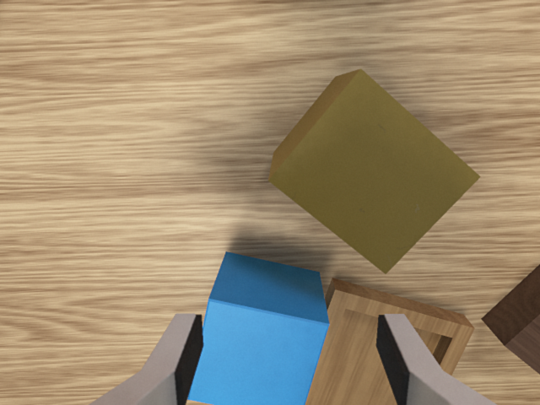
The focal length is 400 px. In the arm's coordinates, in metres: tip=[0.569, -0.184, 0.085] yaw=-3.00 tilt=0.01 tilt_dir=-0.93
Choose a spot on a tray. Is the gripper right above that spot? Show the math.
Tray: at (358, 351)
Going straight down, the gripper lands at: (288, 240)
Gap right in the picture ≈ 0.035 m
Gap up in the picture ≈ -0.057 m
Picture right, in the arm's axes = (cos(yaw), sin(yaw)) = (cos(-3.00), sin(-3.00)) = (-0.990, -0.141)
Picture up, in the arm's axes = (-sin(yaw), cos(yaw)) = (0.141, -0.990)
Move = gap right × picture right + gap up × picture up = 0.035 × (-0.990, -0.141) + (-0.057) × (0.141, -0.990) = (-0.043, 0.051) m
Target = tip + move = (0.569, -0.184) + (-0.043, 0.051) = (0.526, -0.133) m
Distance to move = √((-0.043)² + 0.051²) = 0.067 m
Lined up (within 0.02 m)? 0.067 ≥ 0.02, so no
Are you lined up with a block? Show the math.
Block: at (261, 334)
Going straight down, the gripper lands at: (288, 240)
Gap right in the picture ≈ -0.010 m
Gap up in the picture ≈ -0.019 m
Picture right, in the arm's axes = (cos(yaw), sin(yaw)) = (cos(-3.00), sin(-3.00)) = (-0.990, -0.141)
Picture up, in the arm's axes = (-sin(yaw), cos(yaw)) = (0.141, -0.990)
Move = gap right × picture right + gap up × picture up = -0.010 × (-0.990, -0.141) + (-0.019) × (0.141, -0.990) = (0.007, 0.020) m
Target = tip + move = (0.569, -0.184) + (0.007, 0.020) = (0.576, -0.164) m
Distance to move = √(0.007² + 0.020²) = 0.021 m
Lined up (within 0.02 m)? 0.021 ≥ 0.02, so no
